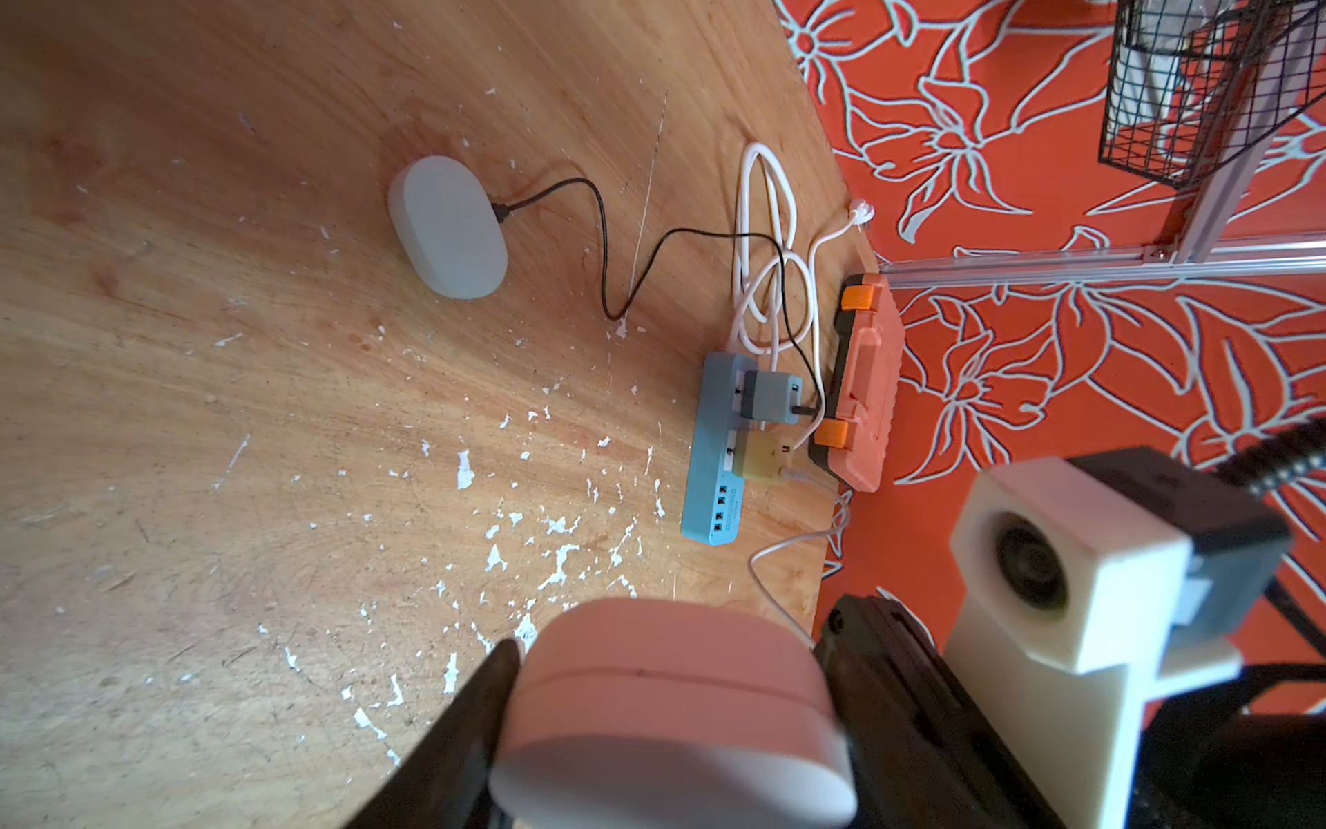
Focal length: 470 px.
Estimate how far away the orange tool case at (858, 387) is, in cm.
61.4
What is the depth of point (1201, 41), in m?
0.29
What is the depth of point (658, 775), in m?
0.07
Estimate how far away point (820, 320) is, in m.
0.63
